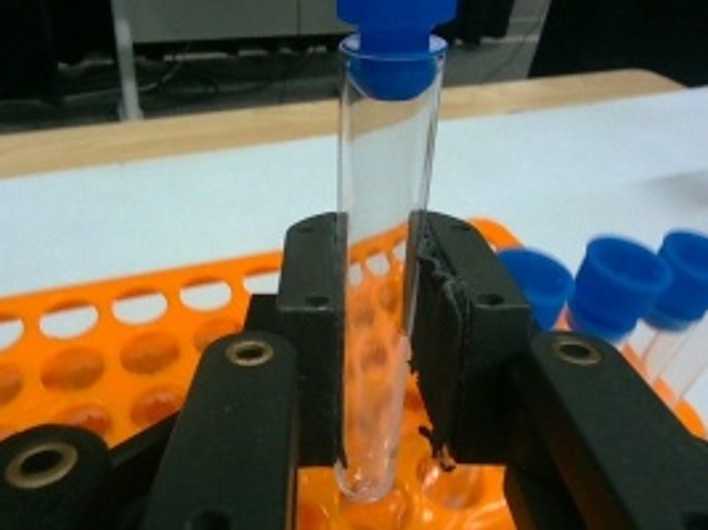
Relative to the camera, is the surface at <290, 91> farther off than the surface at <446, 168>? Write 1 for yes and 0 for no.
1

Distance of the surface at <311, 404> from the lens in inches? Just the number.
3.3

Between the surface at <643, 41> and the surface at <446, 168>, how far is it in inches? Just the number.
44.0

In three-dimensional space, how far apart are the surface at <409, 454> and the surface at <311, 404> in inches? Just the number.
3.2

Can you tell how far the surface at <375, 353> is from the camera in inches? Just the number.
3.4

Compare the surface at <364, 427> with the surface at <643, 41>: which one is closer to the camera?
surface at <364, 427>

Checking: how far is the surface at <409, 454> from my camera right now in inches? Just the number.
6.1

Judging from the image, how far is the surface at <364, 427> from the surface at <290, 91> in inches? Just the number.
79.0

